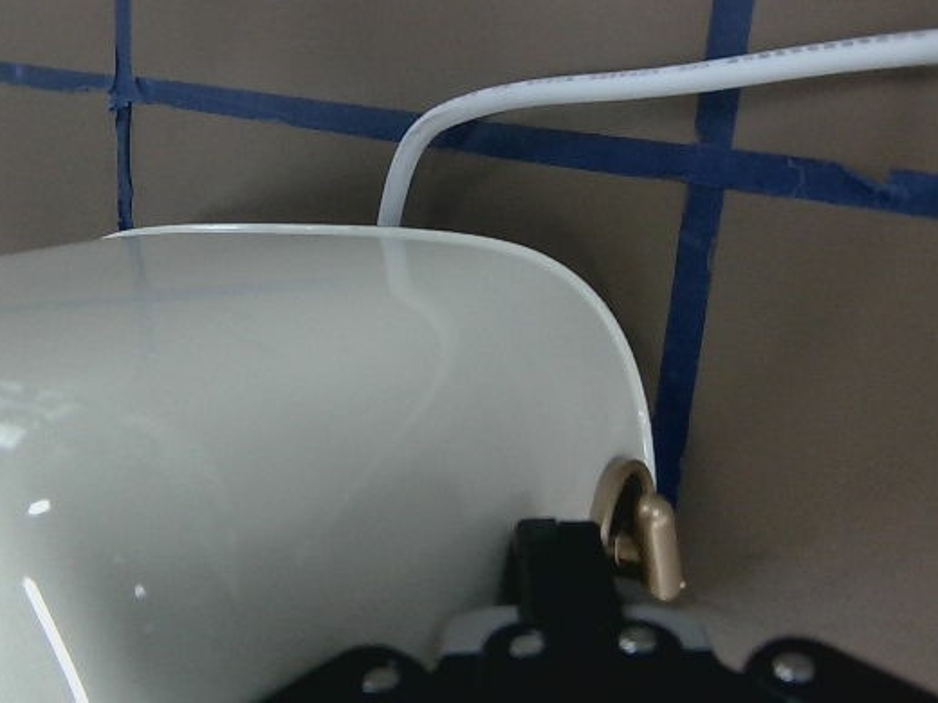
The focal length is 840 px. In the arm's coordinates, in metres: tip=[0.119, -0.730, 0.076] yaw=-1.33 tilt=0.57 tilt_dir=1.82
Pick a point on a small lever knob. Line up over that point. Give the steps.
Small lever knob: at (644, 534)
Where the gripper would land: (645, 501)
Offset right in the picture ≈ 0.001 m
Offset up in the picture ≈ -0.007 m
Picture right, in the arm's axes = (cos(yaw), sin(yaw)) = (cos(-1.33), sin(-1.33)) = (0.238, -0.971)
Picture up, in the arm's axes = (-sin(yaw), cos(yaw)) = (0.971, 0.238)
Move = offset right × picture right + offset up × picture up = 0.001 × (0.238, -0.971) + (-0.007) × (0.971, 0.238) = (-0.007, -0.003) m
Target = tip + move = (0.119, -0.730) + (-0.007, -0.003) = (0.112, -0.733) m
Length of the move = √((-0.007)² + (-0.003)²) = 0.008 m
Lined up to begin with (within 0.02 m)? 0.008 < 0.02, so yes
